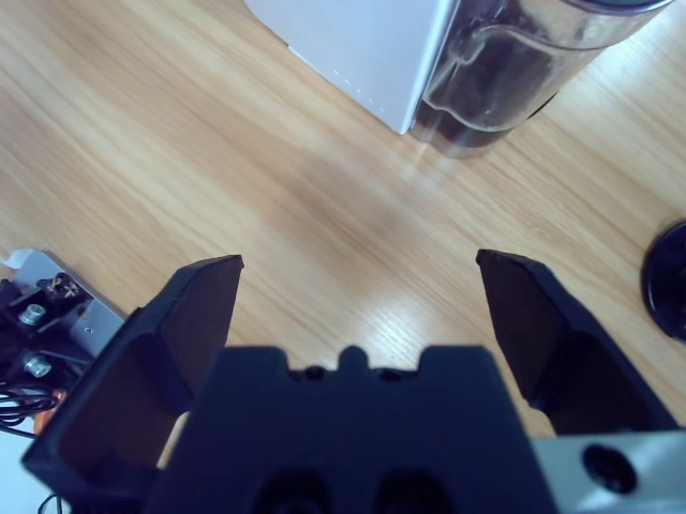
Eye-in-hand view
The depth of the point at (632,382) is 6.1 centimeters.
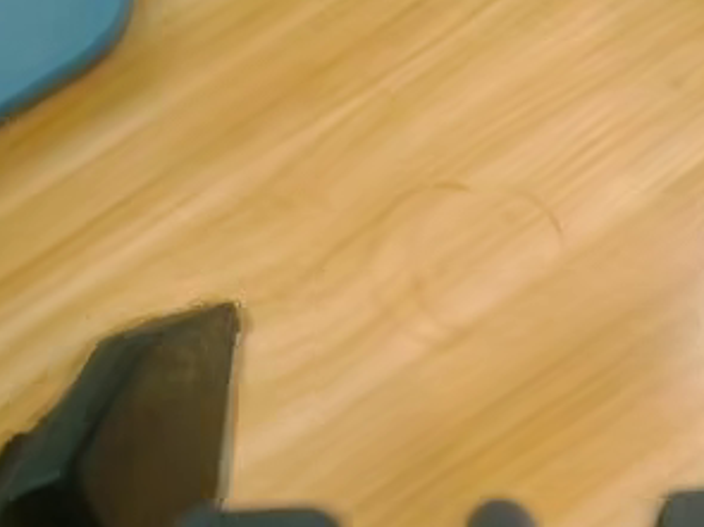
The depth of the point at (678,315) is 23.8 centimeters.
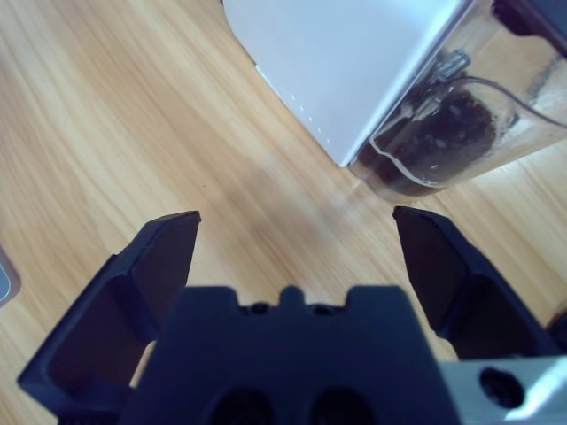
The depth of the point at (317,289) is 22.0 centimeters.
